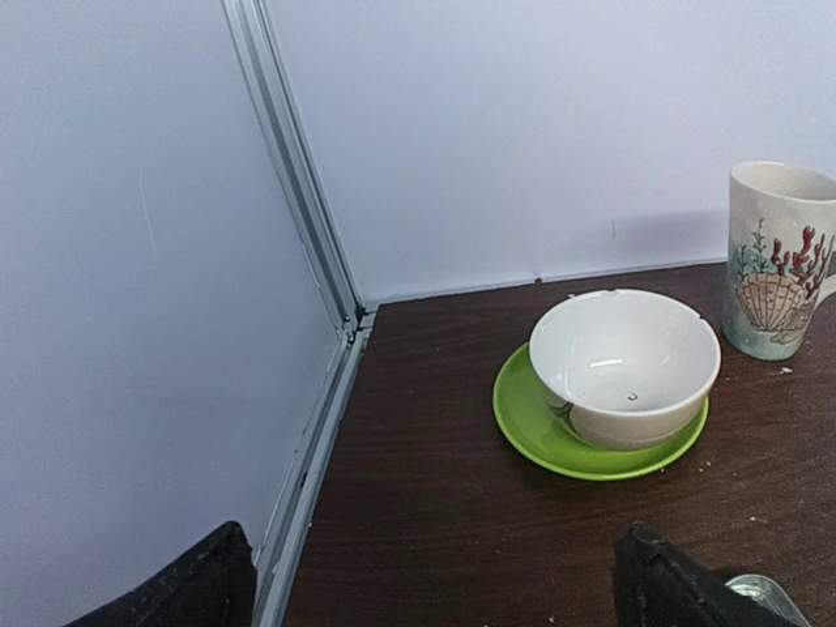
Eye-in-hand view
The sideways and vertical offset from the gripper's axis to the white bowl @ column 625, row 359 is 5 inches right and 2 inches down.
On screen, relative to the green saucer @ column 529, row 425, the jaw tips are lower.
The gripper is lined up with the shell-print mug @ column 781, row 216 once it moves 9 inches right and 2 inches up.
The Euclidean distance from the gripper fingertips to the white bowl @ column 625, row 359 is 10 inches.
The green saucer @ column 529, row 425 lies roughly 8 inches from the fingertips.
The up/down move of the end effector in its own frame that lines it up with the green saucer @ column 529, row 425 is 4 inches down.
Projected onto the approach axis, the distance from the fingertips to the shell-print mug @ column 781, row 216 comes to 6 inches.
